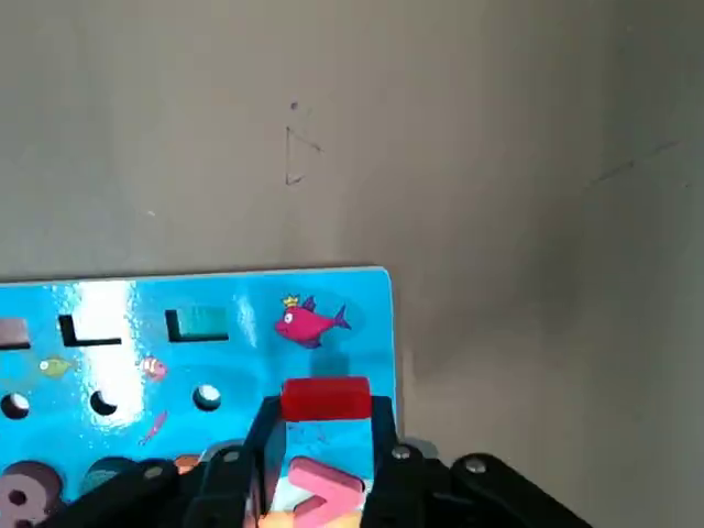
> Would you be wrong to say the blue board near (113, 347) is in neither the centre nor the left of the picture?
Yes.
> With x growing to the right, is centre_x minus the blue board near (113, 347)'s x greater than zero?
Yes.
